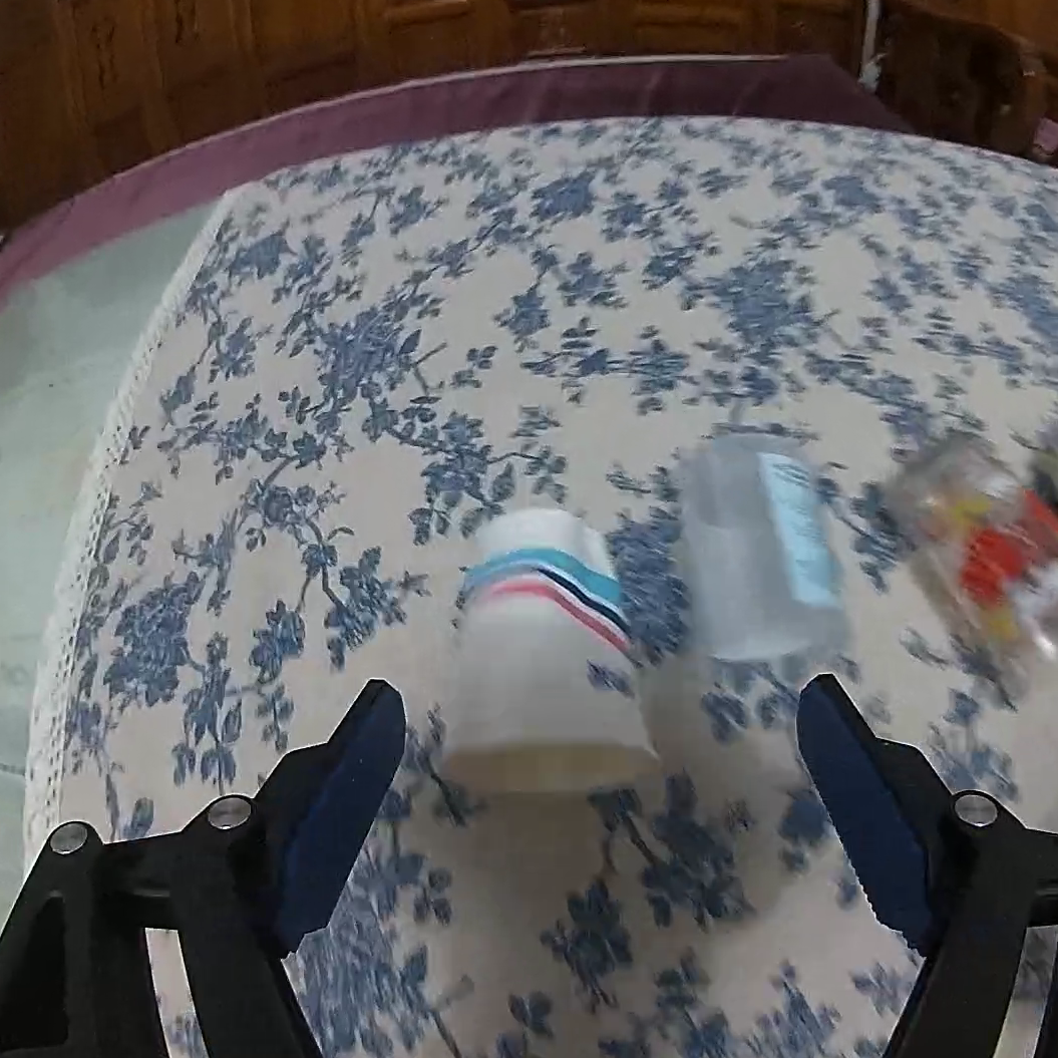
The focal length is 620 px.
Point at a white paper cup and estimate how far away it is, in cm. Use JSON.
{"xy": [544, 713], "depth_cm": 16.7}
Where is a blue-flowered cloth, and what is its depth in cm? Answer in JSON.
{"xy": [393, 347], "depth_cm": 32.9}
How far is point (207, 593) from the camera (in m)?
0.252
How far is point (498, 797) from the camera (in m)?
0.211
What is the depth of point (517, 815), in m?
0.207
